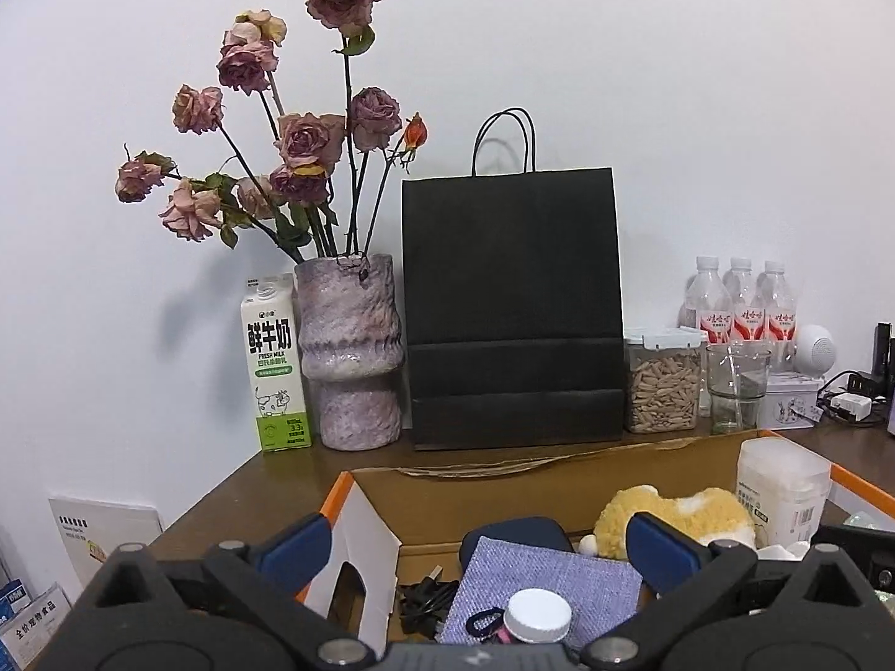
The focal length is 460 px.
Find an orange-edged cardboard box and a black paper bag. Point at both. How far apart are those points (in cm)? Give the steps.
Orange-edged cardboard box: at (371, 546), depth ≈ 28.8 cm
Black paper bag: at (514, 310), depth ≈ 53.6 cm
Difference in the image plane ≈ 23.0 cm
Depth difference = 53.6 - 28.8 = 24.8 cm
Distance = √(difference in the image plane² + depth difference²) = √(23.0² + 24.8²) = 33.8 cm
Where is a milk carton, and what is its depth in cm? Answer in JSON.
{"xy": [274, 366], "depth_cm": 57.3}
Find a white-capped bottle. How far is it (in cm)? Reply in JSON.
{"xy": [537, 615], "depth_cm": 18.8}
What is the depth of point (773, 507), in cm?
23.9
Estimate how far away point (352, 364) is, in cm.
54.1
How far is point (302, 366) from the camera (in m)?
0.563
